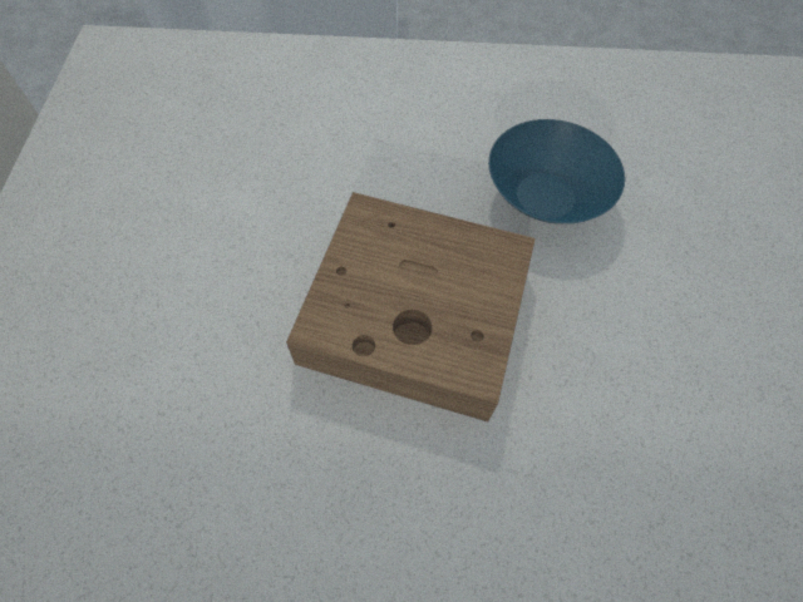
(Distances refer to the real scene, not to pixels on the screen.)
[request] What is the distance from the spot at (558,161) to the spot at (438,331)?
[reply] about 22.8 centimetres
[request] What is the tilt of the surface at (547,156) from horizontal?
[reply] about 46 degrees
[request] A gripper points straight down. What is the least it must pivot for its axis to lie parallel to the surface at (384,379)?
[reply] about 0 degrees
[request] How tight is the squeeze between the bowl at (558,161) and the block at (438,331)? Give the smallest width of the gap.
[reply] about 2.1 centimetres
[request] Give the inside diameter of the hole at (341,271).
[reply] about 0.8 centimetres
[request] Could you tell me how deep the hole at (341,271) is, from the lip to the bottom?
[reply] about 0.5 centimetres
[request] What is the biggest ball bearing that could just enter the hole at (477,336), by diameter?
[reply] about 0.9 centimetres
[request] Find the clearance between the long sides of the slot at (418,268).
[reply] about 1.1 centimetres
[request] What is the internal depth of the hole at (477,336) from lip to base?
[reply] about 0.6 centimetres
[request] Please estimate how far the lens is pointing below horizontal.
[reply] about 61 degrees
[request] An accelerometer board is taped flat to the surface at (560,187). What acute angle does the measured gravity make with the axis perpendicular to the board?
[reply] about 1 degree
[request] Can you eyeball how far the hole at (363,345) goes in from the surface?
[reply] about 1.2 centimetres
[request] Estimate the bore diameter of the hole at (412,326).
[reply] about 2.9 centimetres
